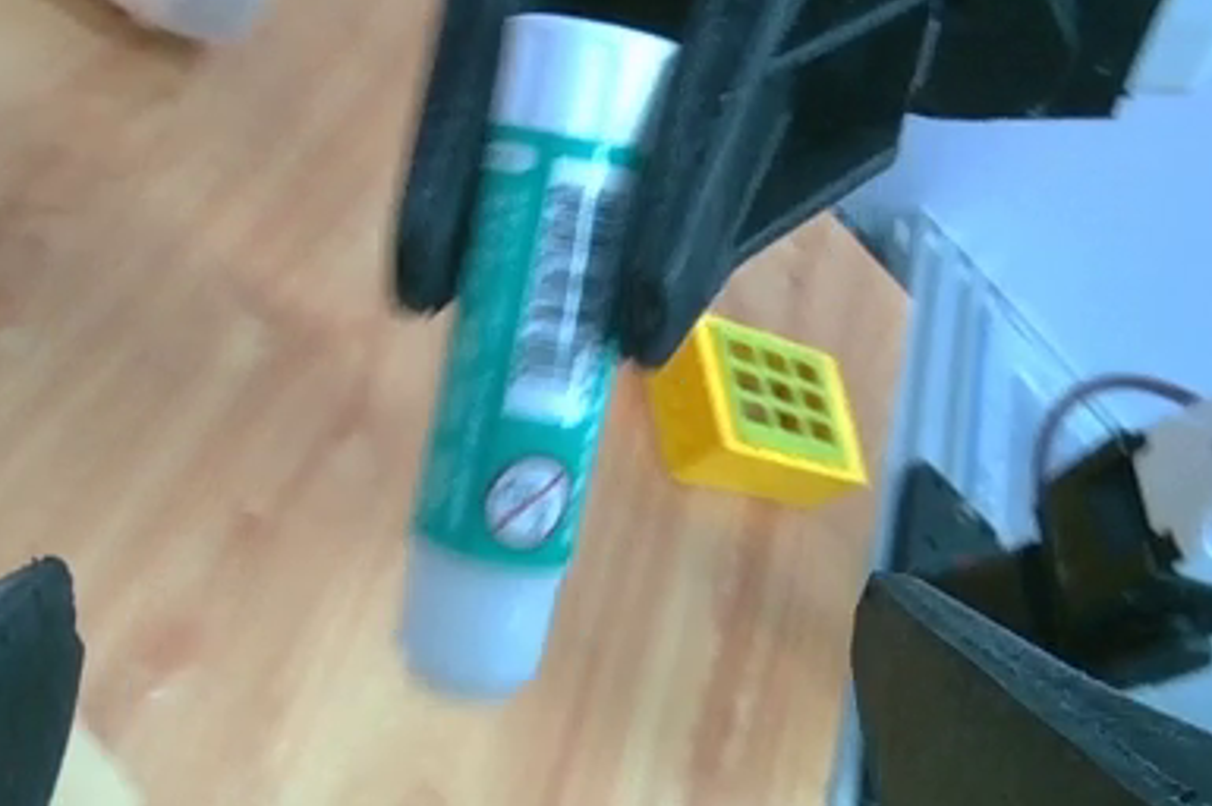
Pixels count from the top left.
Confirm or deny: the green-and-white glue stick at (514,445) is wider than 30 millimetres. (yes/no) no
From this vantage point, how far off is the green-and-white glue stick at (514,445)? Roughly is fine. Approximately 15 centimetres.
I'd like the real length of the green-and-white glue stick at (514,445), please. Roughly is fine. I'd put the green-and-white glue stick at (514,445) at 7 centimetres.
